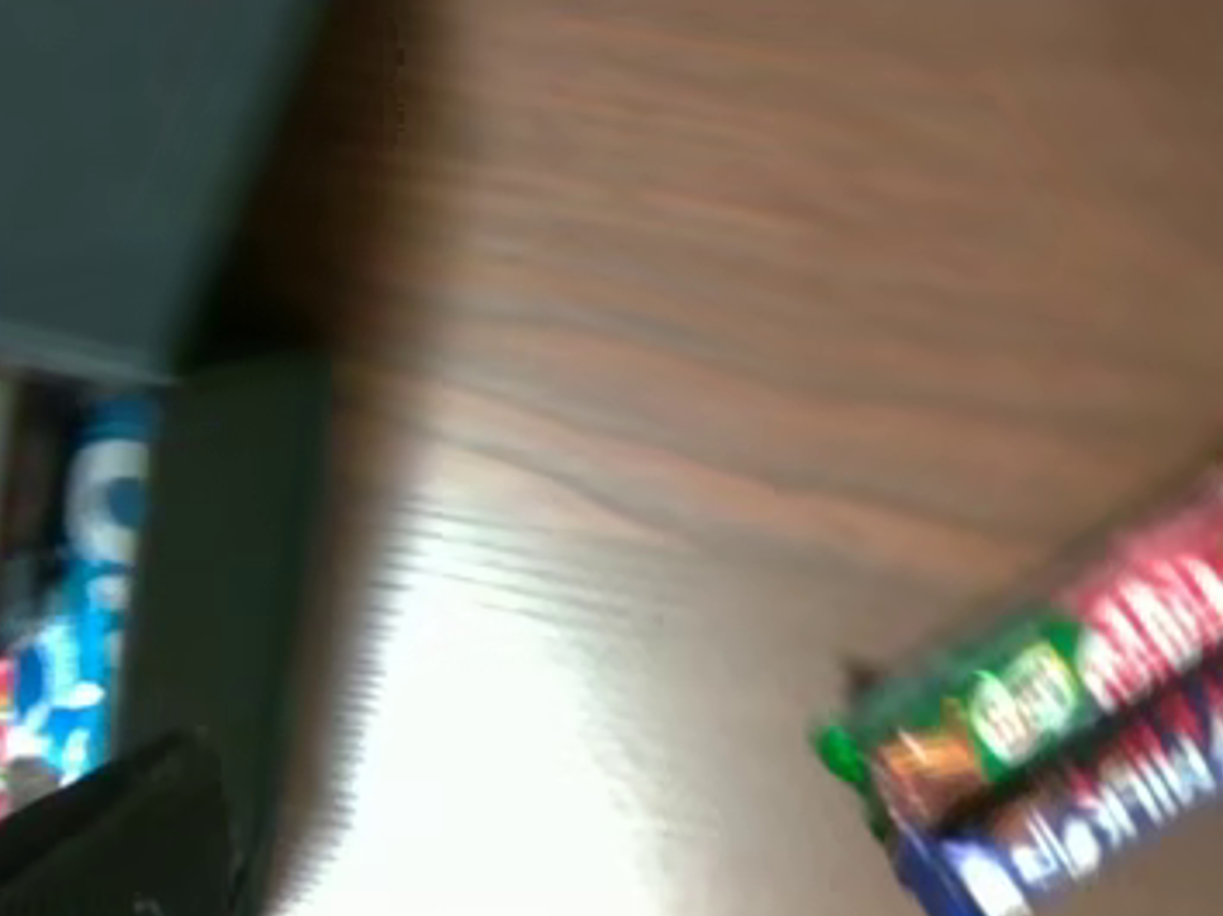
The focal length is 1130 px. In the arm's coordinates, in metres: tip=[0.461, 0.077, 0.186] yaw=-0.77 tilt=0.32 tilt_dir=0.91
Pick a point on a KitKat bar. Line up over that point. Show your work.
KitKat bar: at (1207, 565)
Going straight down, the gripper lands at: (795, 454)
Gap right in the image: about 0.099 m
Gap up in the image: about -0.023 m
Image right, in the arm's axes = (cos(yaw), sin(yaw)) = (cos(-0.77), sin(-0.77)) = (0.718, -0.696)
Image up, in the arm's axes = (-sin(yaw), cos(yaw)) = (0.696, 0.718)
Move = gap right * image right + gap up * image up = 0.099 * (0.718, -0.696) + (-0.023) * (0.696, 0.718) = (0.055, -0.085) m
Goal = tip + move = (0.461, 0.077) + (0.055, -0.085) = (0.516, -0.008) m
Length of the move = sqrt(0.055^2 + (-0.085)^2) = 0.101 m
Lined up before moving (within 0.02 m)? 0.101 >= 0.02, so no
